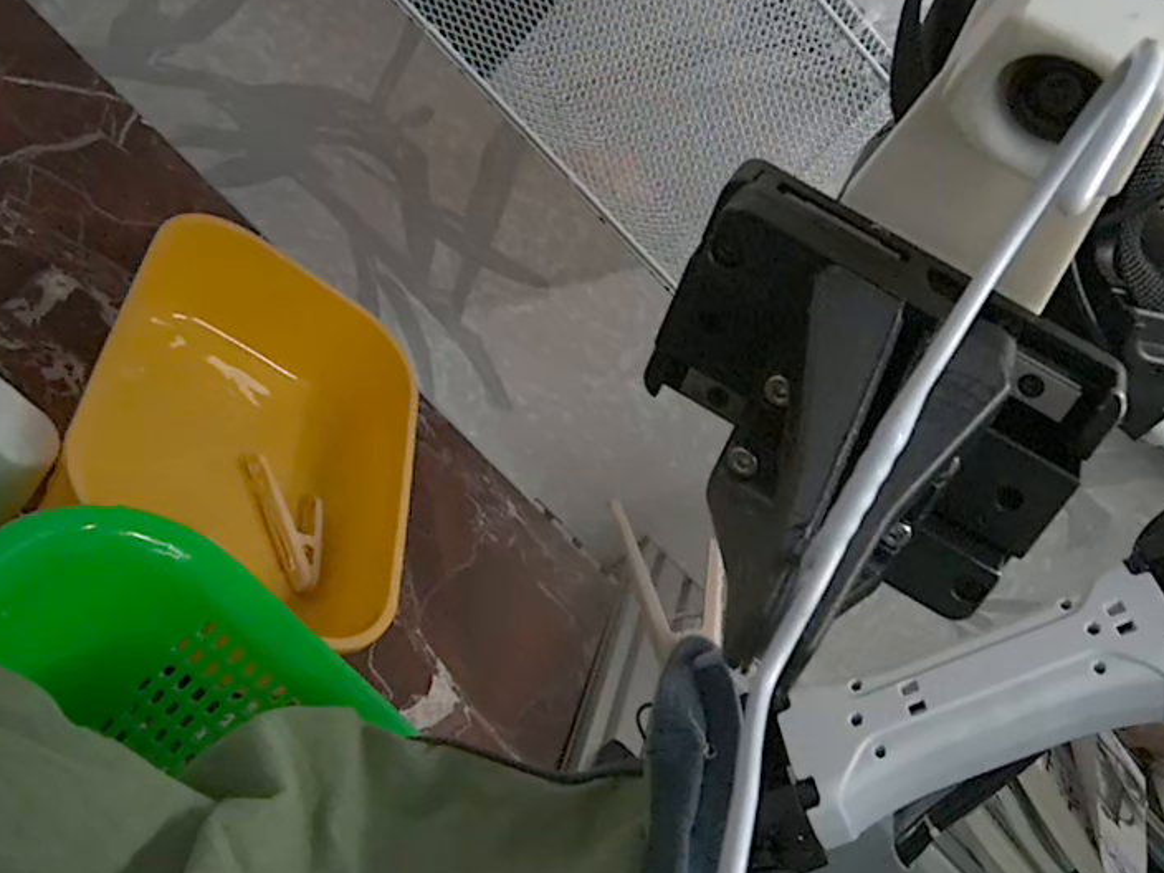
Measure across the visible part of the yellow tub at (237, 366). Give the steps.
Physical span ≈ 17.7 cm
Edge pixels: (104, 345), (407, 497)
Span in pixels = sqrt((407 - 104)^2 + (497 - 345)^2) = 339 px
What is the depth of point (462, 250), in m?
0.82
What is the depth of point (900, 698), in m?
0.54
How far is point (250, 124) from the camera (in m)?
0.81
